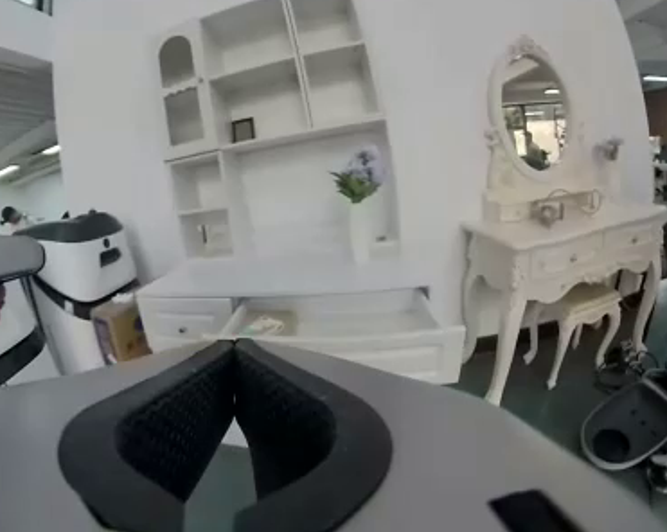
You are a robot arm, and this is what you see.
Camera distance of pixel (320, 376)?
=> 3.5 in.
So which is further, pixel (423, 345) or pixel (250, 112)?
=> Pixel (250, 112).
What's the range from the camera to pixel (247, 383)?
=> 4.0 in.
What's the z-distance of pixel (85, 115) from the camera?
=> 41.9 in.
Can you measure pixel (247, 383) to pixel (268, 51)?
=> 57.5 in.
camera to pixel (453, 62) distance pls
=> 44.3 in.
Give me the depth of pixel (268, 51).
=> 41.2 in.
